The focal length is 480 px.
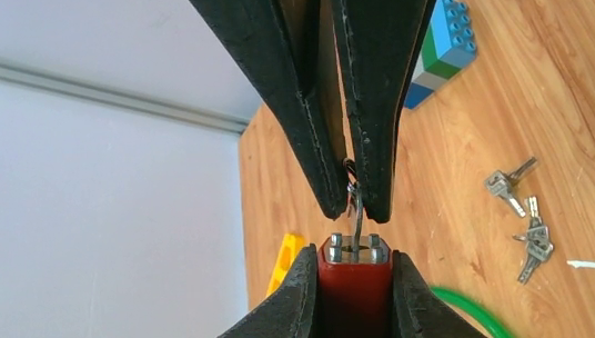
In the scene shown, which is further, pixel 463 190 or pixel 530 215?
pixel 463 190

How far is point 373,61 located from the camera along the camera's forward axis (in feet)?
0.297

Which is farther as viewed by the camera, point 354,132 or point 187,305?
point 187,305

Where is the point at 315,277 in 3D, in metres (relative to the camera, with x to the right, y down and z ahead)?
(0.005, 0.027, 0.117)

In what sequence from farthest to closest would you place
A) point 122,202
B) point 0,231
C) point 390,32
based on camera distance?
point 122,202 > point 0,231 > point 390,32

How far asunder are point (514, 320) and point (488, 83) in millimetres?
205

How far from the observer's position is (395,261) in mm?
127

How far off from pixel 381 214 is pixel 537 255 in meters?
0.262

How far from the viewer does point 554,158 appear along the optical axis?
1.107 ft

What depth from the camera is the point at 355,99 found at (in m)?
0.098

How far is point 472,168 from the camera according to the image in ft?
1.352

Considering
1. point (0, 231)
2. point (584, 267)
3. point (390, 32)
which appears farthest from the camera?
point (0, 231)

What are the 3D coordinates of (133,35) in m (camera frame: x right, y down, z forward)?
(-0.268, -0.221, 0.860)

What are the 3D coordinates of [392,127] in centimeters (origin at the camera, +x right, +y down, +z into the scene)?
(2.1, -0.9, 10.3)

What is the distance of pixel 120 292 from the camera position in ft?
2.536

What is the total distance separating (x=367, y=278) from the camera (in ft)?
0.359

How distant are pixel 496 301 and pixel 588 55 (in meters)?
0.199

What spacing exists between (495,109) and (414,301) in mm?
345

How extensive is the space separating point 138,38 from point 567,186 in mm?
747

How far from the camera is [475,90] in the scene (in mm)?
427

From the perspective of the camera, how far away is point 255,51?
0.305 ft
